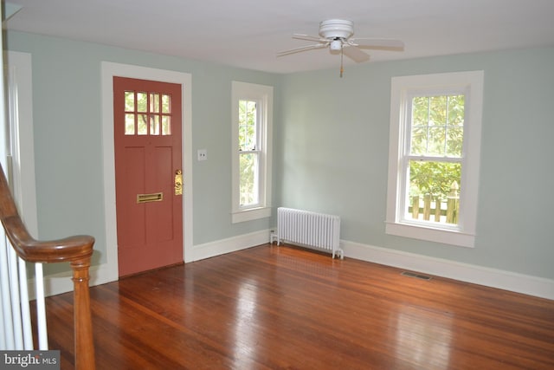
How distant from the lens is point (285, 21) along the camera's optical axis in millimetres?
3107

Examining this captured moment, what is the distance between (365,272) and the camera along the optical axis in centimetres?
477

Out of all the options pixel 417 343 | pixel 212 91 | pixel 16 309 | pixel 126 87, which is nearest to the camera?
pixel 16 309

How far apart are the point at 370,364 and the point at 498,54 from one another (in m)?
3.19

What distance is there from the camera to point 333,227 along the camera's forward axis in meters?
5.29

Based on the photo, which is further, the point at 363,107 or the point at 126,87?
the point at 363,107

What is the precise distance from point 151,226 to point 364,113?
278 centimetres

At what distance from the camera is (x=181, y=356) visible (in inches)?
114

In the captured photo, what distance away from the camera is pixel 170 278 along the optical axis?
4461mm

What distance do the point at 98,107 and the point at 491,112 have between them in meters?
3.83

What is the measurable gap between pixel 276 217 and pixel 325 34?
3426mm

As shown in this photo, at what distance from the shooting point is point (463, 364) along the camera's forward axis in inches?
112

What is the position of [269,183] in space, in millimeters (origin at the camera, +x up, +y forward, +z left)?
(24, 5965, 102)

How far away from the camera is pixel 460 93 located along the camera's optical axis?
4.46 metres

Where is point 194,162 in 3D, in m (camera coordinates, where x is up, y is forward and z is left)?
(0.26, 4.99, 0.96)

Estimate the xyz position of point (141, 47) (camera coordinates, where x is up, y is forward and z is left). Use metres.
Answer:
(1.34, 4.16, 1.31)

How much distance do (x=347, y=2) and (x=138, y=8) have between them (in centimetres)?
137

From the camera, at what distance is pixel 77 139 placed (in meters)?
3.99

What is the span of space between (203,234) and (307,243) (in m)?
1.35

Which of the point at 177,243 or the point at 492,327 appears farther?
the point at 177,243

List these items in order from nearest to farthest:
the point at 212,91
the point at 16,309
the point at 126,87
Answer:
1. the point at 16,309
2. the point at 126,87
3. the point at 212,91

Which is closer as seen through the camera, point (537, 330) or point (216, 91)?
point (537, 330)

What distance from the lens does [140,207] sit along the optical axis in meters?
4.54
